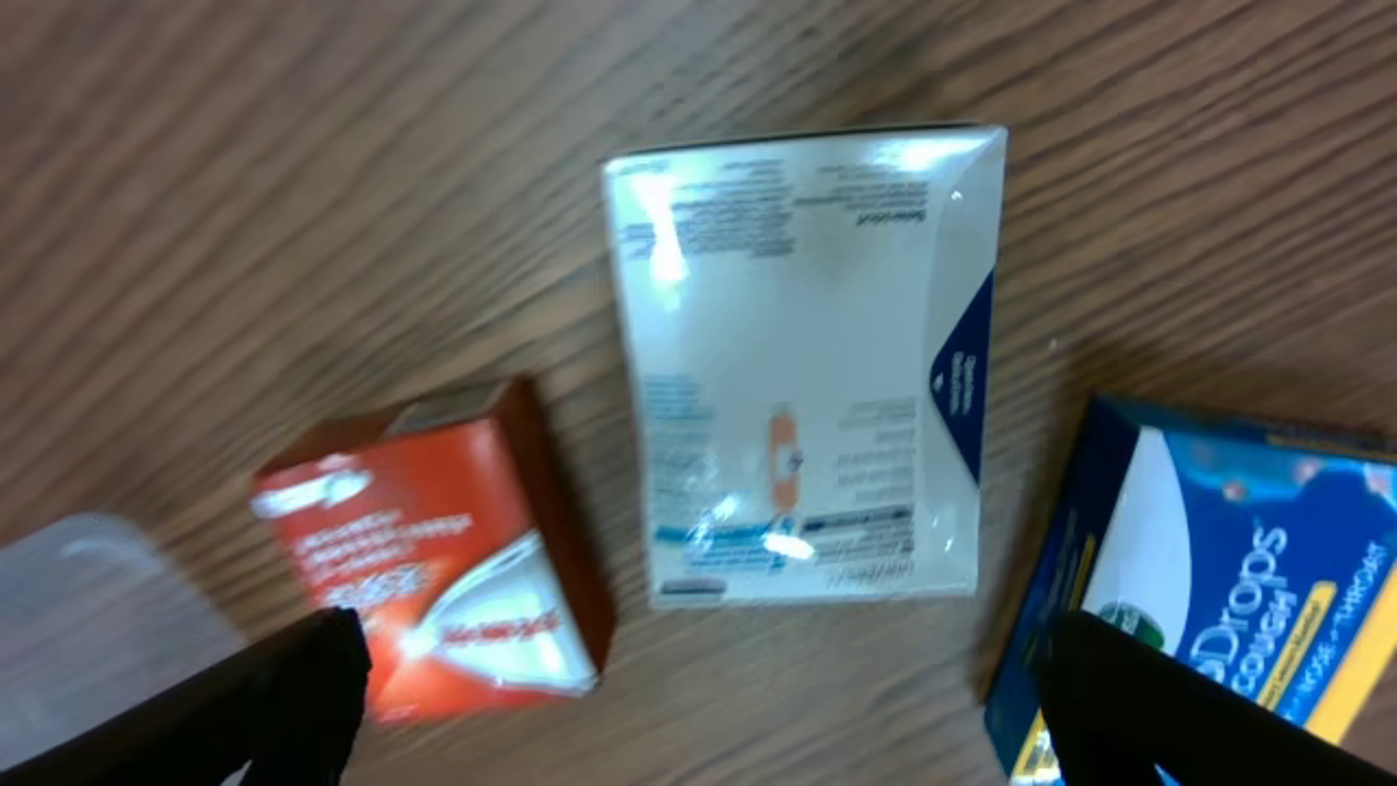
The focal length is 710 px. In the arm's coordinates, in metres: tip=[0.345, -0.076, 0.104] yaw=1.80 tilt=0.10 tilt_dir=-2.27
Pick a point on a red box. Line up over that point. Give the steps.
Red box: pixel (415, 503)
Going straight down, the gripper lands at: (712, 442)
Gap right in the image ≈ -0.077 m
Gap up in the image ≈ -0.024 m
Image right, in the arm's axes = (cos(yaw), sin(yaw)) = (cos(1.80), sin(1.80)) = (-0.227, 0.974)
Image up, in the arm's axes = (-sin(yaw), cos(yaw)) = (-0.974, -0.227)
Move = gap right × image right + gap up × image up = -0.077 × (-0.227, 0.974) + (-0.024) × (-0.974, -0.227) = (0.041, -0.070) m
Target = tip + move = (0.345, -0.076) + (0.041, -0.070) = (0.386, -0.146) m
Length of the move = √(0.041² + (-0.070)²) = 0.081 m
Lined up already (within 0.02 m)? 0.081 ≥ 0.02, so no
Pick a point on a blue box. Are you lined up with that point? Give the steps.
Blue box: pixel (1219, 544)
Going straight down, the gripper lands at: (712, 442)
Gap right in the image ≈ 0.123 m
Gap up in the image ≈ -0.027 m
Image right, in the arm's axes = (cos(yaw), sin(yaw)) = (cos(1.80), sin(1.80)) = (-0.227, 0.974)
Image up, in the arm's axes = (-sin(yaw), cos(yaw)) = (-0.974, -0.227)
Move = gap right × image right + gap up × image up = 0.123 × (-0.227, 0.974) + (-0.027) × (-0.974, -0.227) = (-0.002, 0.126) m
Target = tip + move = (0.345, -0.076) + (-0.002, 0.126) = (0.343, 0.050) m
Length of the move = √((-0.002)² + 0.126²) = 0.126 m
Lined up (within 0.02 m)? 0.126 ≥ 0.02, so no
